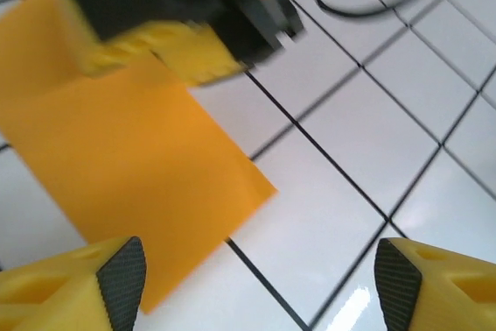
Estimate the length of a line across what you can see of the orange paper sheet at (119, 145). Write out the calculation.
True size: about 21.4 cm
Opposite edges: (6, 14), (211, 251)
Size in pixels = sqrt((211 - 6)^2 + (251 - 14)^2) = 313 px
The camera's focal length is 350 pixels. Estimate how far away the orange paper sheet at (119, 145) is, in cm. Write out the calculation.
Distance from the camera = focal length * true size / size in pixels = 350 * 21.4 / 313 = 23.9 cm
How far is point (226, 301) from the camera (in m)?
0.20
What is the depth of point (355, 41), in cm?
33.5
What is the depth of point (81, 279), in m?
0.07
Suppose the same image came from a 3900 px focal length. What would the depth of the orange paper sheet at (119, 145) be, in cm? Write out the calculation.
Distance from the camera = focal length * true size / size in pixels = 3900 * 21.4 / 313 = 266.6 cm
